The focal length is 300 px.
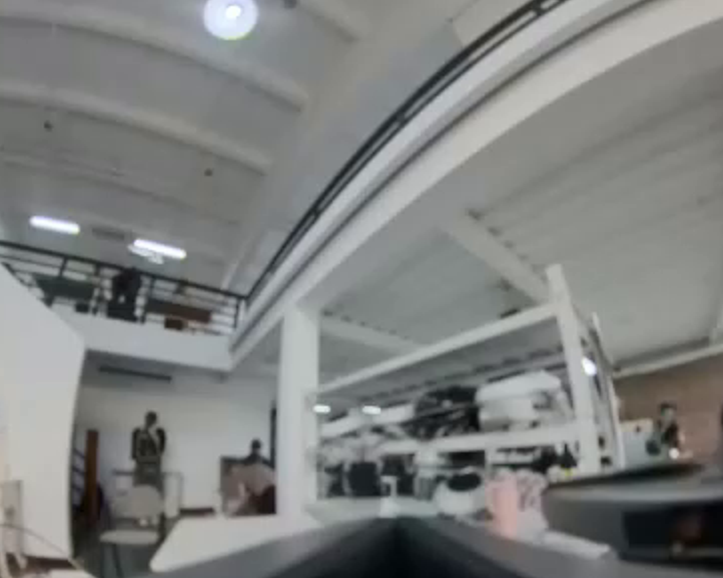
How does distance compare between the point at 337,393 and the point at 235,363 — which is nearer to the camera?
the point at 337,393

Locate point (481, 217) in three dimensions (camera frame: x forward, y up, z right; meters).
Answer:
(2.043, 0.527, 0.819)

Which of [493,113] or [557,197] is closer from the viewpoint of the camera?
[493,113]

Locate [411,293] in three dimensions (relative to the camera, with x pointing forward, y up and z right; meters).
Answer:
(2.981, -0.032, 0.492)

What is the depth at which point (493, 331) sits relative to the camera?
3.498ft

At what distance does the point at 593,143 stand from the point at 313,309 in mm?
2338

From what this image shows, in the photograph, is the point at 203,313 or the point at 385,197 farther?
the point at 203,313

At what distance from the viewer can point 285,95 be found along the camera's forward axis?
14.848ft

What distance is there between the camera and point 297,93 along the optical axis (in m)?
4.596

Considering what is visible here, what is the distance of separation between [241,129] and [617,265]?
5667mm

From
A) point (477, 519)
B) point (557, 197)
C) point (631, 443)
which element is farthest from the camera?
point (631, 443)

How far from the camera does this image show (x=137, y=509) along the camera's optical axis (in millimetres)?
1675

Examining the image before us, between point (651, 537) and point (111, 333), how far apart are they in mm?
4860

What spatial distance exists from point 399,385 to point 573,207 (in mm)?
1740

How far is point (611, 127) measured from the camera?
1.329 meters

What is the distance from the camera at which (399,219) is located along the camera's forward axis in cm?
171.0

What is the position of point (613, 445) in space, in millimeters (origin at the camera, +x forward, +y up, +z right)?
(910, -611, 1086)

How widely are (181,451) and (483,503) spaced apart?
16.259 ft

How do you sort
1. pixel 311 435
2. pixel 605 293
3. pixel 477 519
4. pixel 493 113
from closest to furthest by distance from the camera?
pixel 477 519, pixel 493 113, pixel 311 435, pixel 605 293

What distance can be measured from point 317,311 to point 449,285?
1.261 meters

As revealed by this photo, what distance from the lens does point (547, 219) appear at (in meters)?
1.979

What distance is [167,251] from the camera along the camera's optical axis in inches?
257.85

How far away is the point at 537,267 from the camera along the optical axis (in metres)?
2.428
